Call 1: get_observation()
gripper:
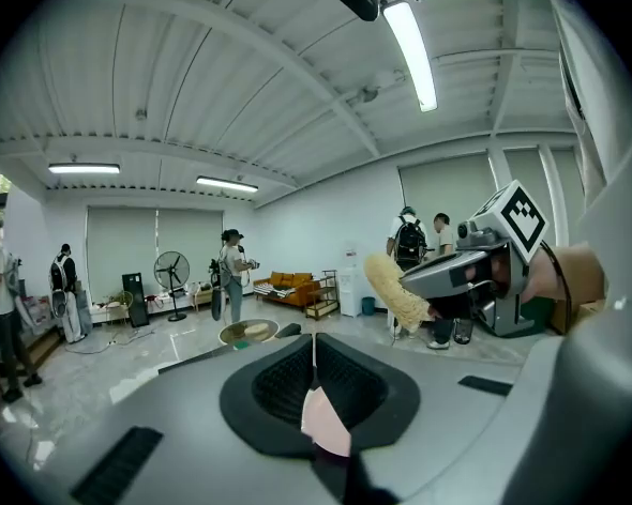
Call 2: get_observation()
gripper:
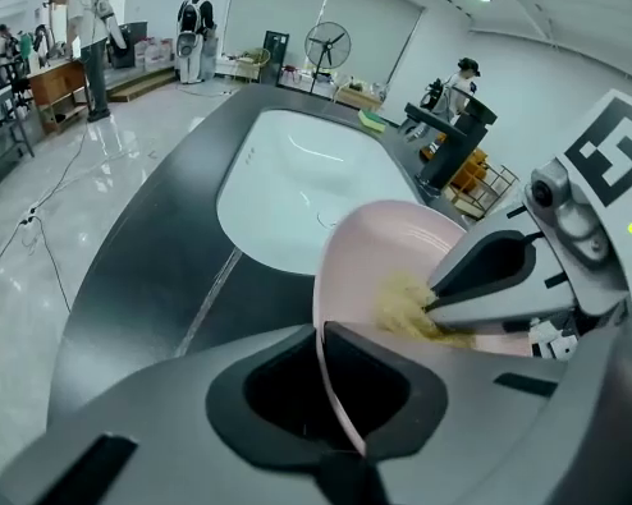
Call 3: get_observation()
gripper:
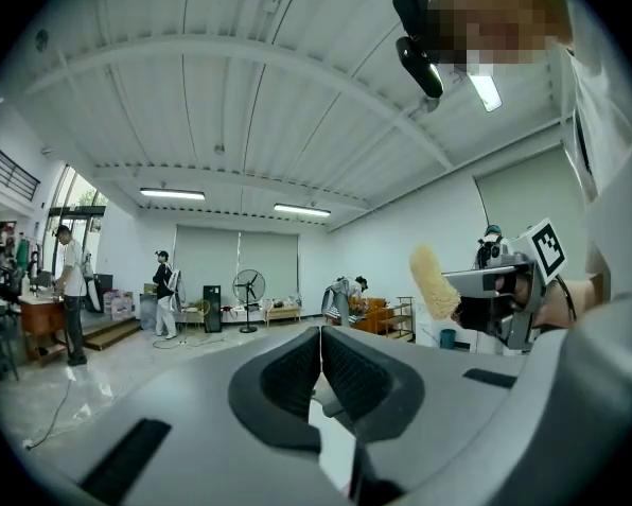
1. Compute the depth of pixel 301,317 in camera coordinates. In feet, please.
14.5
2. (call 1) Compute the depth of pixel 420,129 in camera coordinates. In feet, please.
6.3
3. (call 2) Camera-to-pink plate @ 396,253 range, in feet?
0.6
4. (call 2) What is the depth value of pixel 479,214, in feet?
7.1
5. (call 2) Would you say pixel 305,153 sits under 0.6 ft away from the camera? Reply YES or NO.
NO.
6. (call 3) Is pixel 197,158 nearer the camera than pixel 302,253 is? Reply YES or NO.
YES.
